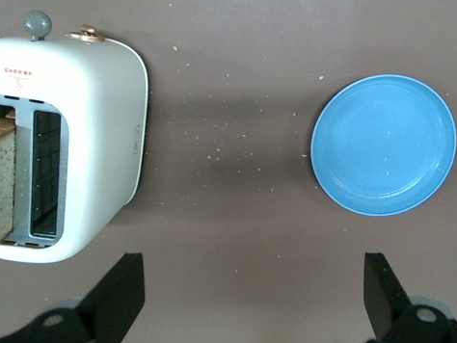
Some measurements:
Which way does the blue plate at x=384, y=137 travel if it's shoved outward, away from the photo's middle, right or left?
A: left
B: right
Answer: B: right
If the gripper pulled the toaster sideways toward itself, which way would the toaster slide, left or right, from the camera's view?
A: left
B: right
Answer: B: right
